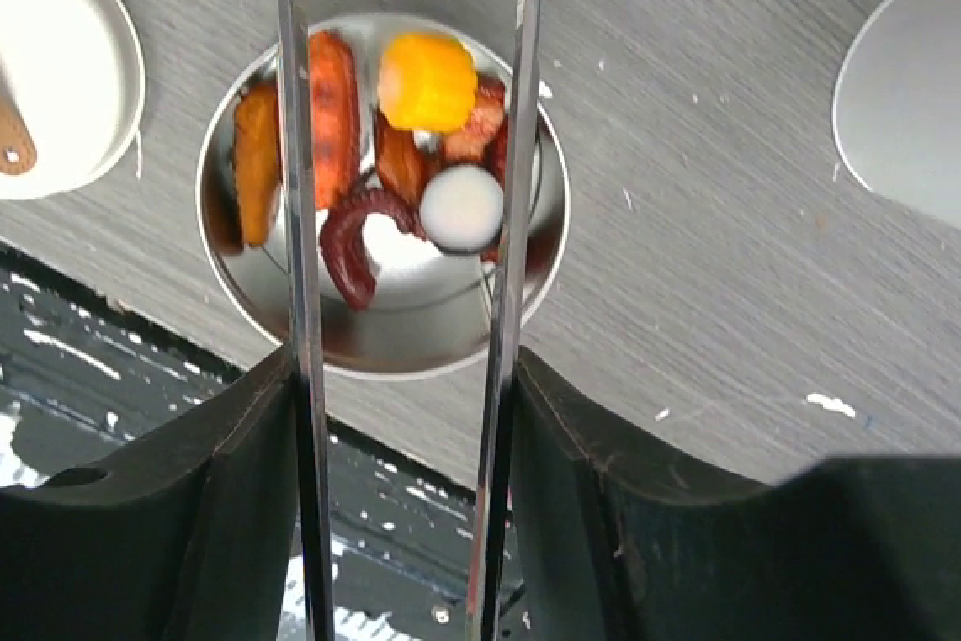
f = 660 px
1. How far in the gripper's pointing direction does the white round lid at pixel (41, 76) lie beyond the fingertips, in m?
0.138
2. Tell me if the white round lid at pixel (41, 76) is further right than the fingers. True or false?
false
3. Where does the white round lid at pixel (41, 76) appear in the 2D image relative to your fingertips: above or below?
above
